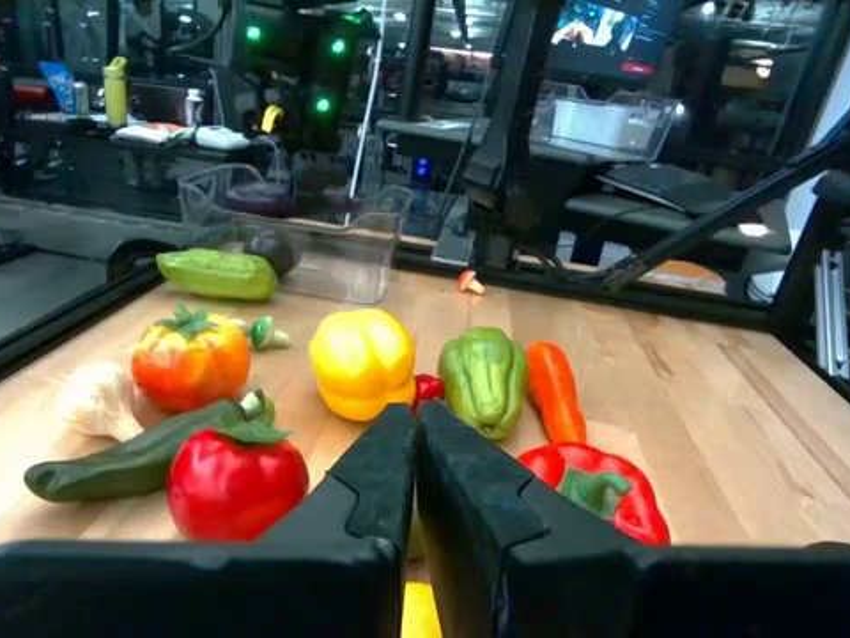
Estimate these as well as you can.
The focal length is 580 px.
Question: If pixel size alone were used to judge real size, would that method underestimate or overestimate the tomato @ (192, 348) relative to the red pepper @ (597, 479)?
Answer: underestimate

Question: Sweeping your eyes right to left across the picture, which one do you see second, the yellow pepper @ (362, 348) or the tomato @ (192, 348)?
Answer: the tomato

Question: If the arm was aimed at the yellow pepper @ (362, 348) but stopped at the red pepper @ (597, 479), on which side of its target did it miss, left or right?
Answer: right

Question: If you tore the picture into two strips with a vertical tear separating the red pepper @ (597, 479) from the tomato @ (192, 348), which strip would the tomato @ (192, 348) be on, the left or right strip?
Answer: left

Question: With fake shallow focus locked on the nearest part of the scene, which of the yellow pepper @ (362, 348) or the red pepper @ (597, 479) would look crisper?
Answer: the red pepper

